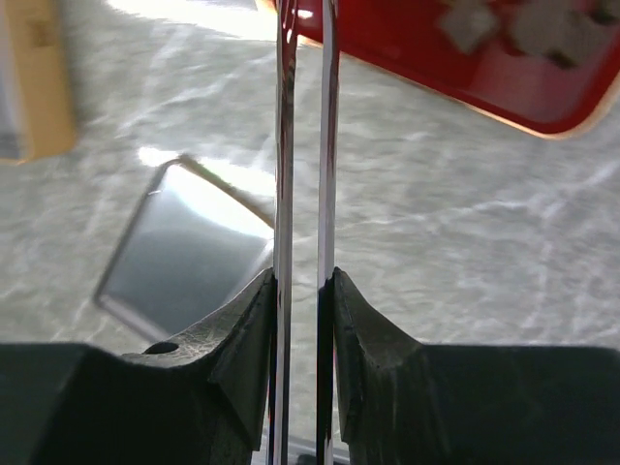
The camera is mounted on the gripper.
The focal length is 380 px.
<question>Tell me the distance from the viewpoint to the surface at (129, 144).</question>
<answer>~33 centimeters.</answer>
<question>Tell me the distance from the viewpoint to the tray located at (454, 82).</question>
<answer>~27 centimeters.</answer>
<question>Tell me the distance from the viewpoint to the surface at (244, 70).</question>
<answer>~29 centimeters.</answer>
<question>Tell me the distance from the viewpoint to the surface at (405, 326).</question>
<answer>~36 centimeters.</answer>
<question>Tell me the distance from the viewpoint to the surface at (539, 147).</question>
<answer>~28 centimeters.</answer>
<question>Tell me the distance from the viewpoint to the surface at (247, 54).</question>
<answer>~29 centimeters.</answer>
